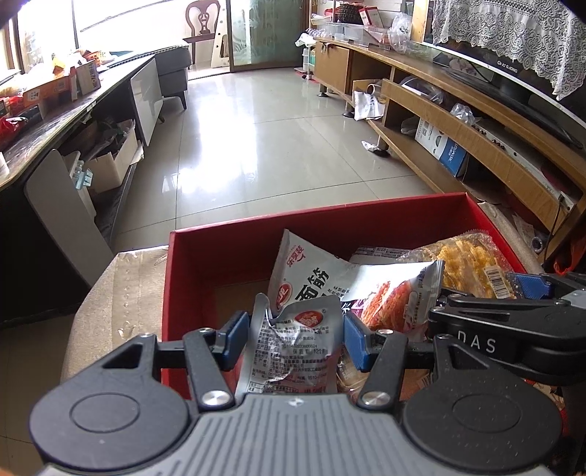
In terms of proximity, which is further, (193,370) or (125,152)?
(125,152)

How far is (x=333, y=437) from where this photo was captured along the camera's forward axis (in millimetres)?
47

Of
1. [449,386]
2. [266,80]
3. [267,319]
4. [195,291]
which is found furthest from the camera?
[266,80]

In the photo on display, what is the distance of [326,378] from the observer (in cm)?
13.9

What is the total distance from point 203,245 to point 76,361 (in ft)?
0.574

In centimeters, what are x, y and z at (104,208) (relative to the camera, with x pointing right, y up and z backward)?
(-46.1, 11.0, -53.4)

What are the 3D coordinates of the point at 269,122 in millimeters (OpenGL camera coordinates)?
(-120, 593, -1135)

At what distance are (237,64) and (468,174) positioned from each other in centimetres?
224.3

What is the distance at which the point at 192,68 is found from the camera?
223.3cm

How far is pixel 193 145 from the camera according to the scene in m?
0.997

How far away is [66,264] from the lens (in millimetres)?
282

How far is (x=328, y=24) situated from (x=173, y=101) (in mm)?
1058

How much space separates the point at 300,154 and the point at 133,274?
81.2cm

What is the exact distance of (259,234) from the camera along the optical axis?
21.1 centimetres

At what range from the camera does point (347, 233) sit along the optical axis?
229 mm

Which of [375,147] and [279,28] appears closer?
[375,147]

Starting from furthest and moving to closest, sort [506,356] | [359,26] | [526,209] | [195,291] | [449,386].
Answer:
[359,26], [526,209], [195,291], [506,356], [449,386]

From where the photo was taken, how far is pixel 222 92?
4.987 feet

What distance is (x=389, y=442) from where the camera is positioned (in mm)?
44

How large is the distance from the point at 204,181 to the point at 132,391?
0.850m

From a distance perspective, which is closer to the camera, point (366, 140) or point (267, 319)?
point (267, 319)

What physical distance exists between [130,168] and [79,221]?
40.8 cm

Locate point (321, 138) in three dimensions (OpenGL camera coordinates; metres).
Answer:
(0.104, 0.468, -1.035)
